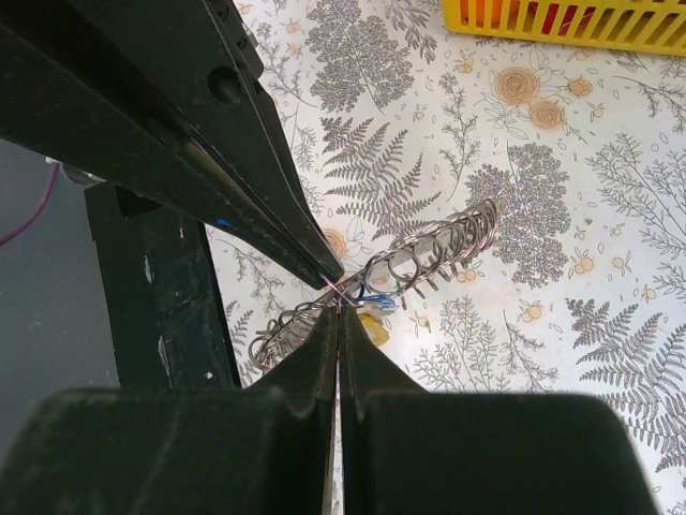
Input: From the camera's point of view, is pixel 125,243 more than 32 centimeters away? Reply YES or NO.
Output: YES
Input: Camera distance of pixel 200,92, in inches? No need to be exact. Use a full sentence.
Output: Looking through the camera, pixel 200,92 is about 4 inches away.
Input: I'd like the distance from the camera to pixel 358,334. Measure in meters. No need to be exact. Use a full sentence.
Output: In this image, the depth of pixel 358,334 is roughly 0.11 meters.
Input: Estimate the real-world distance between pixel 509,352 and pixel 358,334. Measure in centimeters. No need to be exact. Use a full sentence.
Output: As the crow flies, pixel 509,352 to pixel 358,334 is 28 centimeters.
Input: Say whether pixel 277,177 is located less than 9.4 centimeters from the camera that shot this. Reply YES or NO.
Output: NO
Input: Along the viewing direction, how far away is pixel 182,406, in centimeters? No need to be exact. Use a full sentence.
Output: Along the camera's viewing axis, pixel 182,406 is 3 centimeters out.
